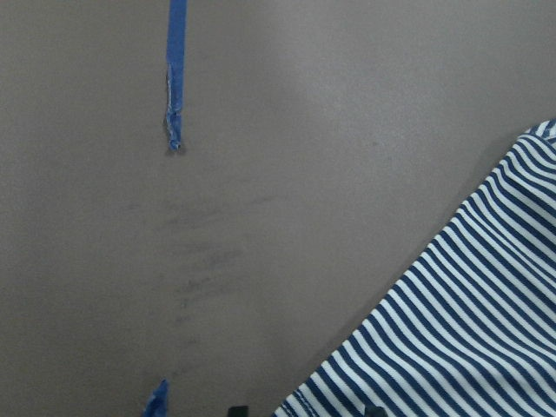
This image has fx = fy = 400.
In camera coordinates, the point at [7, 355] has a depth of 15.6 centimeters.
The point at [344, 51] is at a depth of 24.1 centimeters.
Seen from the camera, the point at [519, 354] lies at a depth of 17.1 centimeters.
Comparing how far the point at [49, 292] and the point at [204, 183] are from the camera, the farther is the point at [204, 183].
